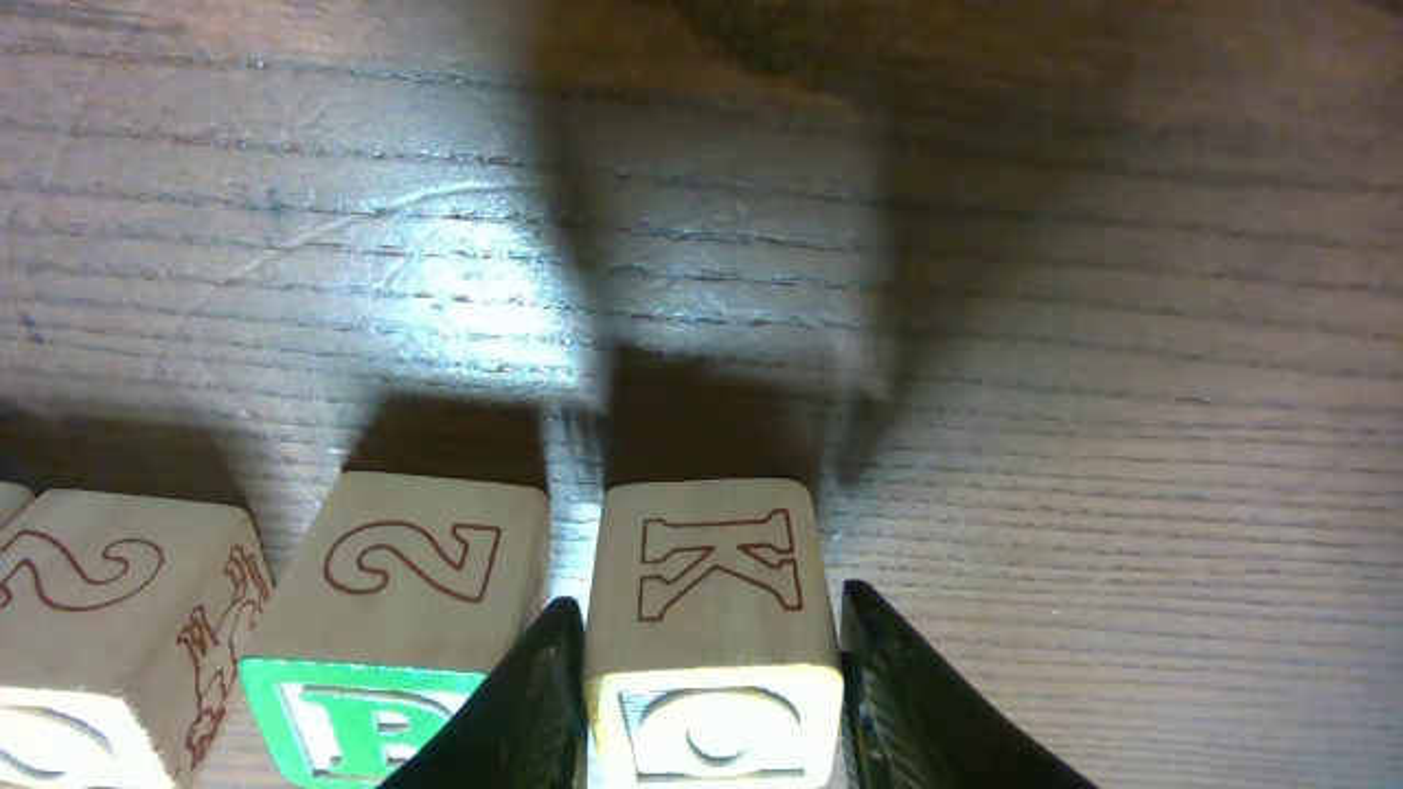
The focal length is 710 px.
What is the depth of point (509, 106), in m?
0.07
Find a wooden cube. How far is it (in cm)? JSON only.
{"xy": [411, 588], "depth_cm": 8.9}
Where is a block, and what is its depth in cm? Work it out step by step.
Location: (713, 678)
Endpoints: (588, 634), (834, 634)
Size in pixels = 834 - 588 = 246 px
Real size ≈ 2.9 cm
Distance from the camera = focal length · real size / size in pixels = 710 · 2.9 / 246 = 8.4 cm
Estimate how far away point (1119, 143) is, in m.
0.07
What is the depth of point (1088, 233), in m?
0.08
